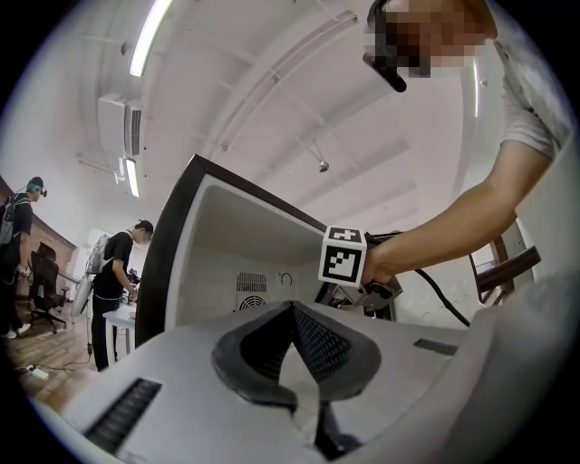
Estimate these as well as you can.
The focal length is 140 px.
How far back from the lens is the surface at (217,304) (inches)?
10in
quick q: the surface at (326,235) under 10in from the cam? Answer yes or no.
Yes
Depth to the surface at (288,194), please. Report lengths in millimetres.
3717mm
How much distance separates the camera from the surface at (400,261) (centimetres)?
18cm
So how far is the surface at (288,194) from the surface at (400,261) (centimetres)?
370cm
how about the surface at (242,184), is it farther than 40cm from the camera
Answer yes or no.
No
